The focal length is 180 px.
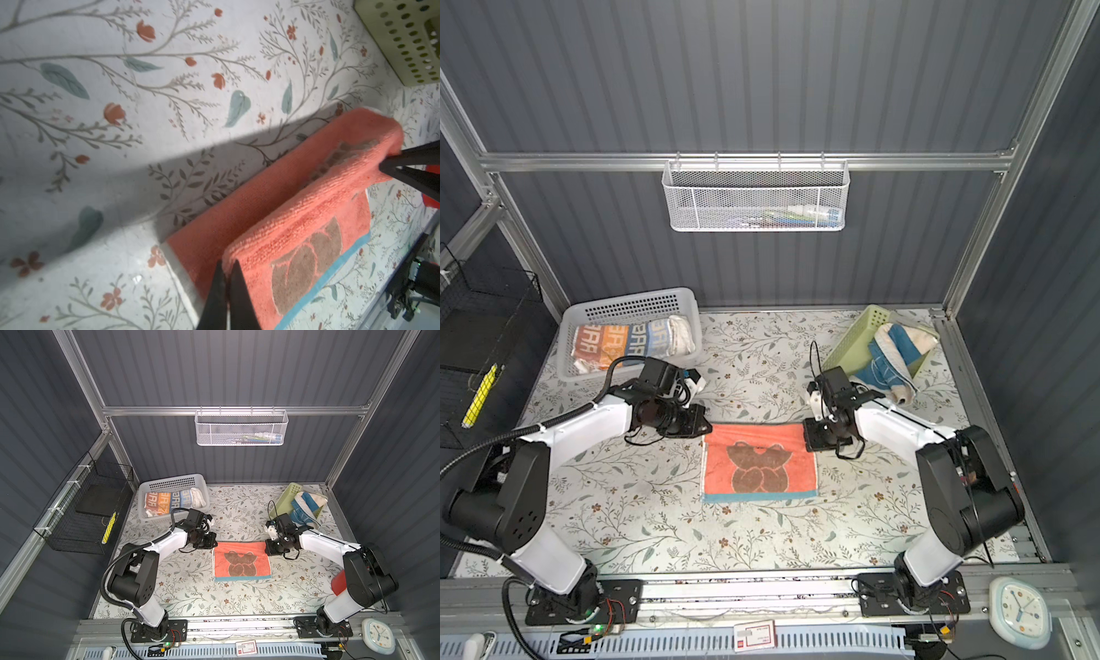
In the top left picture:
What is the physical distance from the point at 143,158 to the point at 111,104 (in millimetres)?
35

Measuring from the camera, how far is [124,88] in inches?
4.59

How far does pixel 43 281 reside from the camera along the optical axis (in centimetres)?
10.6

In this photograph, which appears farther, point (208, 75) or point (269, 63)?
point (269, 63)

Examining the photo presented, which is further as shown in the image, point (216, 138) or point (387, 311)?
point (387, 311)

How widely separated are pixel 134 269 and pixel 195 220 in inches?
1.92

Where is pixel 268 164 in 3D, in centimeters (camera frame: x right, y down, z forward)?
(4.6, -0.1, 17.6)

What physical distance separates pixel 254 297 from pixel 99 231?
0.14 metres

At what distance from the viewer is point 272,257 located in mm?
130

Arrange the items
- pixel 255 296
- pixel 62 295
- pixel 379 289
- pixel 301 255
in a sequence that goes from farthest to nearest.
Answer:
pixel 379 289
pixel 301 255
pixel 255 296
pixel 62 295

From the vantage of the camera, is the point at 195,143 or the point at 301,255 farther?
the point at 301,255

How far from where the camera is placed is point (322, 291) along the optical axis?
23.4cm

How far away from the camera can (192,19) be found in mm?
133

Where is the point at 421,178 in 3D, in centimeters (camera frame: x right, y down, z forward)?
(22.3, 1.4, 19.5)

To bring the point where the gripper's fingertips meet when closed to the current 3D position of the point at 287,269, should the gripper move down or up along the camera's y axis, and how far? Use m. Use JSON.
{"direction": "down", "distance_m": 0.049}

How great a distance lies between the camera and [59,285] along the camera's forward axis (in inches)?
4.30

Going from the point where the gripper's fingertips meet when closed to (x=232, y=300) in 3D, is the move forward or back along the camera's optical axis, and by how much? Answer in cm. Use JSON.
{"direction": "back", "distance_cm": 2.6}

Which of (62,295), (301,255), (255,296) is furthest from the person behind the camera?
(301,255)

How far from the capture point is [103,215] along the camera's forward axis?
117mm

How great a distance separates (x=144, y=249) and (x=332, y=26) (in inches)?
11.05

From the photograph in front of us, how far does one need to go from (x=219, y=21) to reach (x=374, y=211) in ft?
1.11

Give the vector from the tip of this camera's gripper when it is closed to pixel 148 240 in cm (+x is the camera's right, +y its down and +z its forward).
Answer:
(-5.2, -0.2, 3.6)

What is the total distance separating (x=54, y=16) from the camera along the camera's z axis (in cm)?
10.0

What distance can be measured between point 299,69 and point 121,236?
208mm

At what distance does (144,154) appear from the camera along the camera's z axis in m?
0.12

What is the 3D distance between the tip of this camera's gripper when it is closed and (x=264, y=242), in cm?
2.8

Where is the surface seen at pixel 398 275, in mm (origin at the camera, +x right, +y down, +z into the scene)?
(343, 199, 340)
